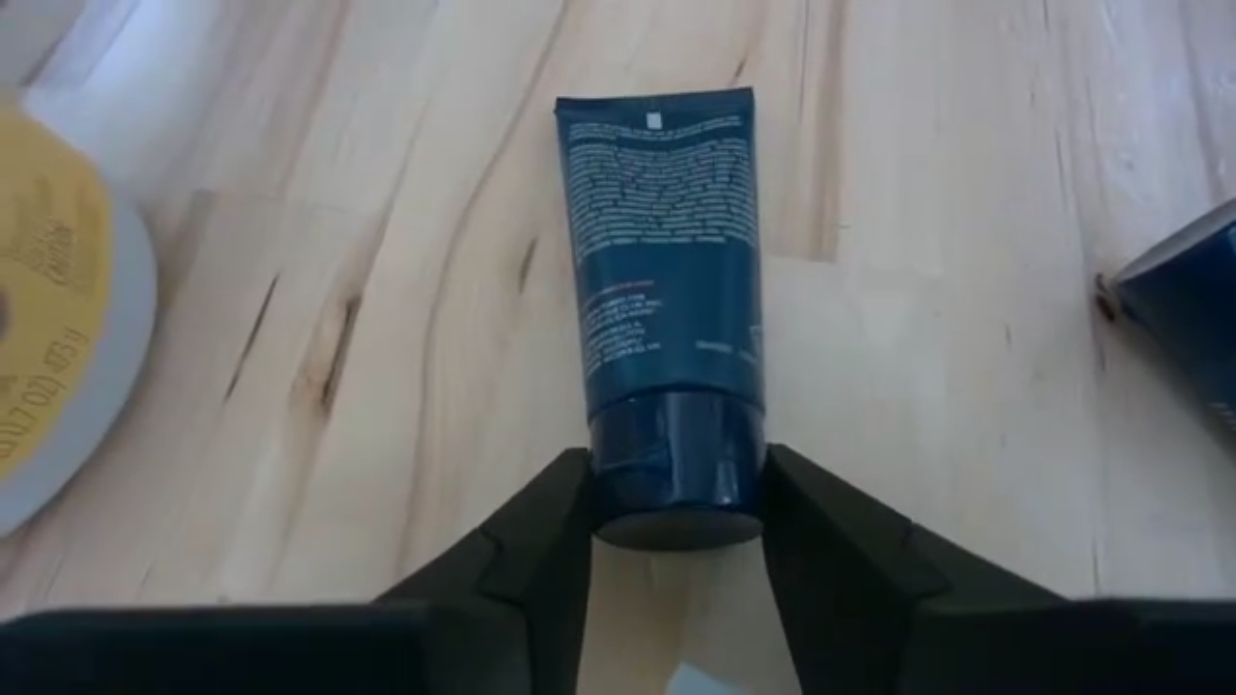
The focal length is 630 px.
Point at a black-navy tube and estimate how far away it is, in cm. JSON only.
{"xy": [659, 151], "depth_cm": 12.4}
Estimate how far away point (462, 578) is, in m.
0.062
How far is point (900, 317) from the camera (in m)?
0.129
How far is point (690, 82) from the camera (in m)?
0.157
